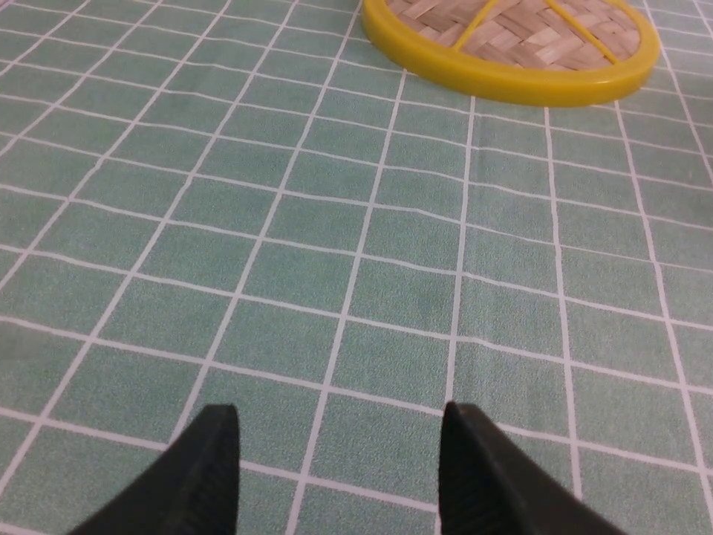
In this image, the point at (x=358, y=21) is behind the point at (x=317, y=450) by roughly 0.290 m.
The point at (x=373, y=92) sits 0.461 m from the camera.
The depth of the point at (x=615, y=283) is 0.345 m.
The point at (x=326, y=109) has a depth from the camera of 0.437 m.
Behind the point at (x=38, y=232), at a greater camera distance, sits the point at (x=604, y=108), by 0.164 m.
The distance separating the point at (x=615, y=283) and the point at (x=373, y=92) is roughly 0.208 m.
